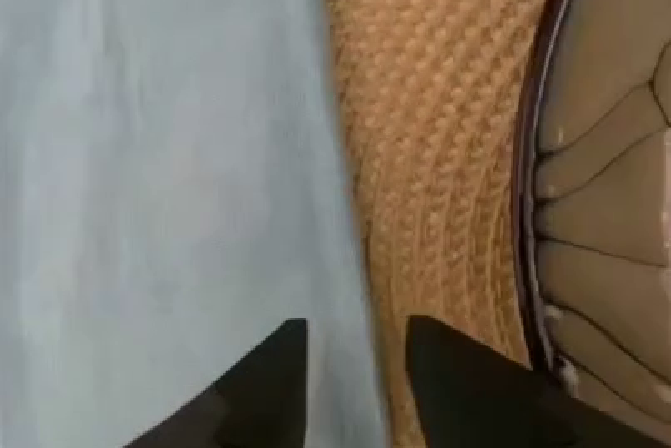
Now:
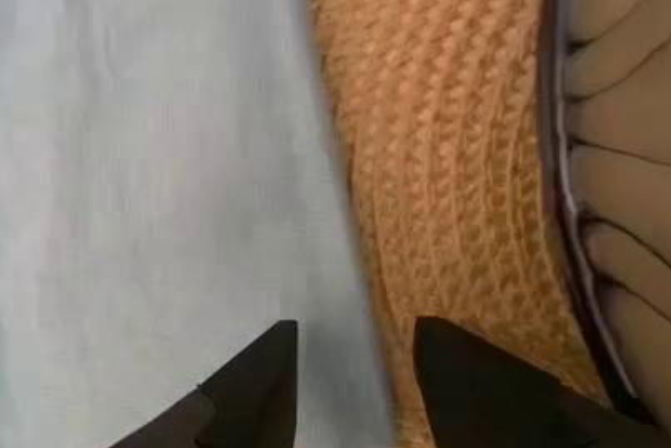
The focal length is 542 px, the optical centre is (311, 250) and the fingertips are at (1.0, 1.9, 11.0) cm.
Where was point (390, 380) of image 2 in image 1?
[390, 413]
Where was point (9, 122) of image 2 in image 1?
[42, 152]
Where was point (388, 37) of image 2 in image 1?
[387, 113]
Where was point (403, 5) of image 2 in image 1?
[402, 86]
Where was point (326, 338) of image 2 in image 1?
[334, 376]
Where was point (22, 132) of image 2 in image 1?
[55, 162]
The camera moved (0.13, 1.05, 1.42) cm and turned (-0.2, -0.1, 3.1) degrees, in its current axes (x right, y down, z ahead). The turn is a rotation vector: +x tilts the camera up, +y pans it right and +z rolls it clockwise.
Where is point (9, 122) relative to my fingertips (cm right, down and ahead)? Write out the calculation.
In image 1: (42, 152)
Lens distortion: small
With the camera's turn undone = (42, 152) rotated by (0.2, 0.1, -3.1) degrees = (38, 165)
Parallax in y = 165 - 122 = 43 px
Pixels from centre = 165 - 250 = -85 px
Depth = (focal length * move down - pixels from centre * move ahead) / parallax = (542 * 1.05 - (-85) * 1.42) / 43 = (569.1 - (-120.7)) / 43 = 689.8 / 43 = 16.0 cm
Right of the camera = (x - centre x) * depth / focal length = (9 - 311) * 16.0 / 542 = -8.9 cm
Down from the camera = (y - centre y) * depth / focal length = (122 - 250) * 16.0 / 542 = -3.8 cm
Offset = (right, down, depth) - fingertips = (-8.9, -3.8, 16.0) - (1.0, 1.9, 11.0) = (-9.9, -5.7, 5.0) cm
If I closed now, would that point be between the fingertips? no
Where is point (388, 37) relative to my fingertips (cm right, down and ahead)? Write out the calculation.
In image 1: (387, 113)
Lens distortion: small
With the camera's turn undone = (387, 113) rotated by (0.2, 0.1, -3.1) degrees = (380, 107)
Parallax in y = 107 - 37 = 70 px
Pixels from centre = 107 - 250 = -143 px
Depth = (focal length * move down - pixels from centre * move ahead) / parallax = (542 * 1.05 - (-143) * 1.42) / 70 = (569.1 - (-203.06)) / 70 = 772.16 / 70 = 11.0 cm
Right of the camera = (x - centre x) * depth / focal length = (388 - 311) * 11.0 / 542 = 1.6 cm
Down from the camera = (y - centre y) * depth / focal length = (37 - 250) * 11.0 / 542 = -4.3 cm
Offset = (right, down, depth) - fingertips = (1.6, -4.3, 11.0) - (1.0, 1.9, 11.0) = (0.6, -6.2, 0.0) cm
If I closed now, would that point be between the fingertips? no
